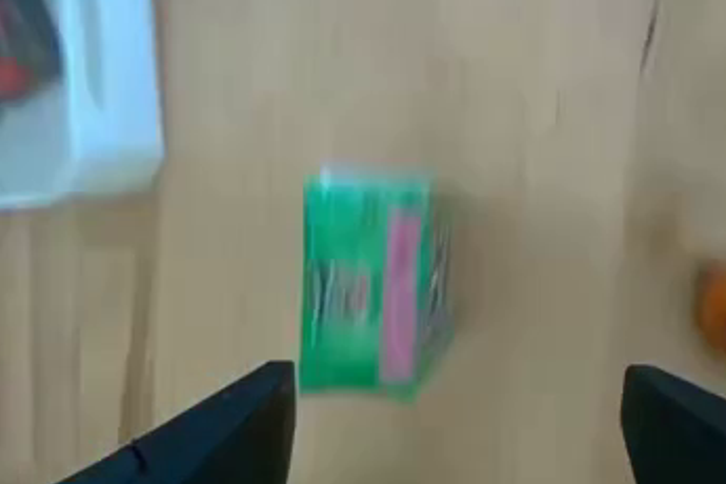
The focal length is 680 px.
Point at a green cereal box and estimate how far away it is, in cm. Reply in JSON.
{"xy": [375, 226], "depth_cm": 21.4}
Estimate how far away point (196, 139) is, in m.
0.355
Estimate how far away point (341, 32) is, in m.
0.335
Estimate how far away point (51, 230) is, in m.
0.379
